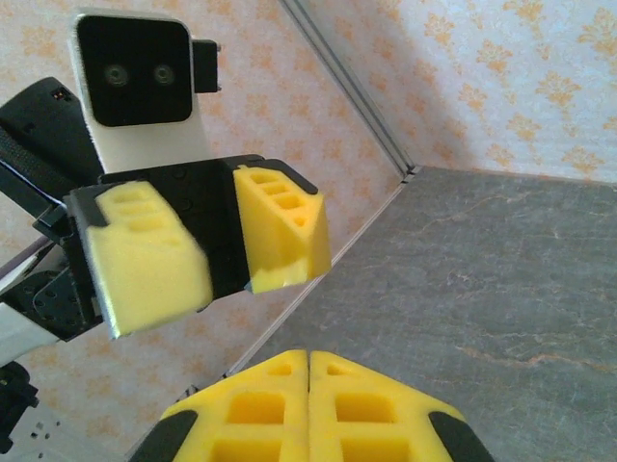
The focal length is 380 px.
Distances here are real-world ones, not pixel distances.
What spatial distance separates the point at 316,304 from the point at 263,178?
63.2cm

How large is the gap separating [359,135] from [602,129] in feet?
1.613

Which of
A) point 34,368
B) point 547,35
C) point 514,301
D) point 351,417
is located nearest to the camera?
point 351,417

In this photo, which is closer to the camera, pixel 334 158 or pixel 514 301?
pixel 514 301

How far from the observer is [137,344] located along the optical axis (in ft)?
2.578

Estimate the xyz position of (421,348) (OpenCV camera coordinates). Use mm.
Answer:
(157, 175, 541)

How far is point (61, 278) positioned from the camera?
26.8 cm

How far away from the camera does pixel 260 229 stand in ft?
0.453

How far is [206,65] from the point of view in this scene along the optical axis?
0.566 feet

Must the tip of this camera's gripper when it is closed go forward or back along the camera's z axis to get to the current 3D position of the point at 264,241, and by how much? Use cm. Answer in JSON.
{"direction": "forward", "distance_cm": 4.2}

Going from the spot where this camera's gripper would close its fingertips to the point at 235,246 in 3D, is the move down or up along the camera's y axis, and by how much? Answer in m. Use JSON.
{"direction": "up", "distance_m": 0.026}

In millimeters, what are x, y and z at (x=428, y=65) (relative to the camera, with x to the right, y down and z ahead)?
(197, -275, 635)

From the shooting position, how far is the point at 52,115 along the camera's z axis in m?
0.225

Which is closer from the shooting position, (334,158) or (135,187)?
(135,187)

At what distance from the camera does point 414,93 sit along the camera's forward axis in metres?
0.722

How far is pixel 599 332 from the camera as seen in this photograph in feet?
1.353

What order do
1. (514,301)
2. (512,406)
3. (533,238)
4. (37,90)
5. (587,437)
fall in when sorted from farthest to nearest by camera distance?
(533,238)
(514,301)
(512,406)
(587,437)
(37,90)

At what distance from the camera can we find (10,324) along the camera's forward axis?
279mm

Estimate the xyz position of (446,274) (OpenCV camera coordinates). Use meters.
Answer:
(0.217, 0.076, 0.607)

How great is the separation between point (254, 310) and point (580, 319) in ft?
2.094

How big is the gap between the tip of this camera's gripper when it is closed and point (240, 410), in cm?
2.7

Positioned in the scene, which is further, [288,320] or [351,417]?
[288,320]

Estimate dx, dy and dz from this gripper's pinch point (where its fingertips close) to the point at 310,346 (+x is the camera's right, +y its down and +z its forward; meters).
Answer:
(-0.003, 0.184, 0.598)

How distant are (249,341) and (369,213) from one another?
428mm

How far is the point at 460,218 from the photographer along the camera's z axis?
0.675 metres

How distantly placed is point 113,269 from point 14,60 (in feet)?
2.337

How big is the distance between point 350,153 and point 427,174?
183mm
